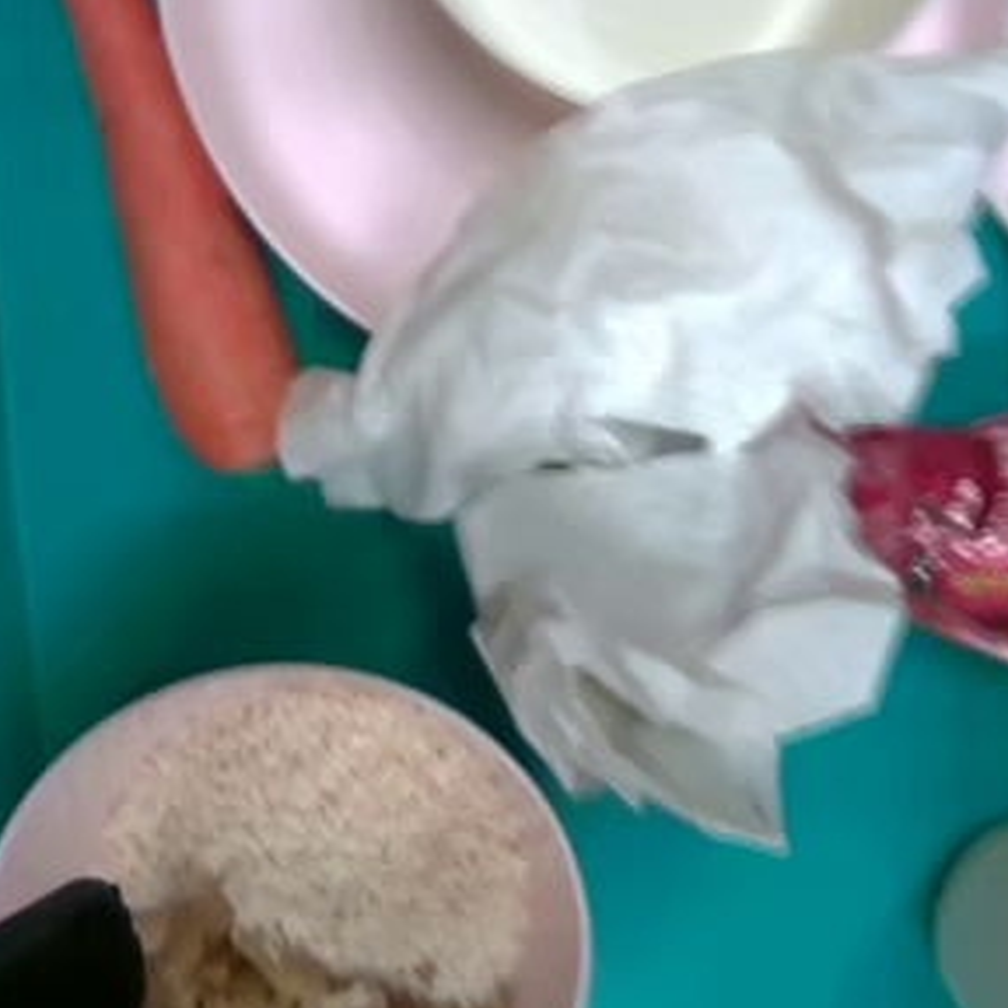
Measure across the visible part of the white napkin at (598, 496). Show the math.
True size ~ 12.7 cm
Edges: (536, 745), (707, 69)
Size in the image = sqrt((707 - 536)**2 + (745 - 69)**2) = 697 px
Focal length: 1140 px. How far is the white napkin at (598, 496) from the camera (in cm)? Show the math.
Depth = focal length * true size / size in the image = 1140 * 12.7 / 697 = 20.8 cm
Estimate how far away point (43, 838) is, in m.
0.224
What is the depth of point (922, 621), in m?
0.260
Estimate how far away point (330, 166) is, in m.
0.248
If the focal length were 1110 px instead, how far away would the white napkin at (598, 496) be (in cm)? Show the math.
Depth = focal length * true size / size in the image = 1110 * 12.7 / 697 = 20.2 cm
